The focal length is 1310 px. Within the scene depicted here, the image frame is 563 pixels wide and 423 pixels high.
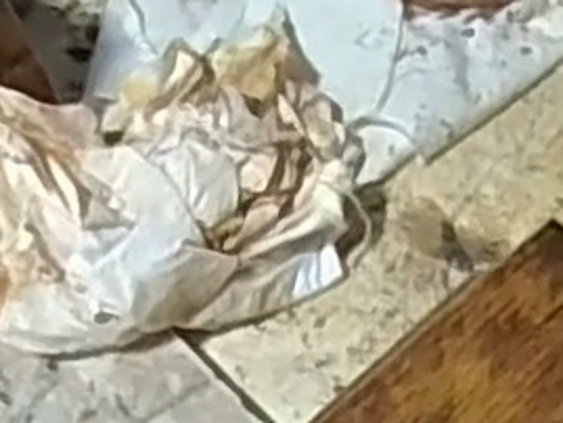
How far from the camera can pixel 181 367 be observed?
472 millimetres

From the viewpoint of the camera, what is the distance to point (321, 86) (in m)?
0.54

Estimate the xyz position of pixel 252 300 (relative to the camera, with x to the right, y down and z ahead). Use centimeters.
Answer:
(-1.1, 3.3, 48.1)

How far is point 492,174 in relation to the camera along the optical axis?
514mm

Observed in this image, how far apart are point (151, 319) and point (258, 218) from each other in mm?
52

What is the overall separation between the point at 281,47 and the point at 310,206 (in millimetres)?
78

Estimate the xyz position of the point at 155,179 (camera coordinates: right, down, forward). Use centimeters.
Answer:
(-4.4, -1.1, 46.3)

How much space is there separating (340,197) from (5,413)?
0.461 feet

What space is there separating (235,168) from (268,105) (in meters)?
0.04

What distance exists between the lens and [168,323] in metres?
0.47

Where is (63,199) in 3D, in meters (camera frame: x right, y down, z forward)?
(-0.072, -0.004, 0.446)

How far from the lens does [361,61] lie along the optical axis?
0.54 meters

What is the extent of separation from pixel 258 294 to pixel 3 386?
0.314ft

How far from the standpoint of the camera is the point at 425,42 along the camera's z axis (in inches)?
20.99

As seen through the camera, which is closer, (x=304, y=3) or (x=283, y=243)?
(x=283, y=243)

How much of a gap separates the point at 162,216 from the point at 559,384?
0.15 meters

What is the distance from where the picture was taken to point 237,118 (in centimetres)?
46.6

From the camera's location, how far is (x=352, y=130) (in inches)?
20.51

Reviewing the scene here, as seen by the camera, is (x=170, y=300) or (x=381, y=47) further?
(x=381, y=47)

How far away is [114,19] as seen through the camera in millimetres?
577
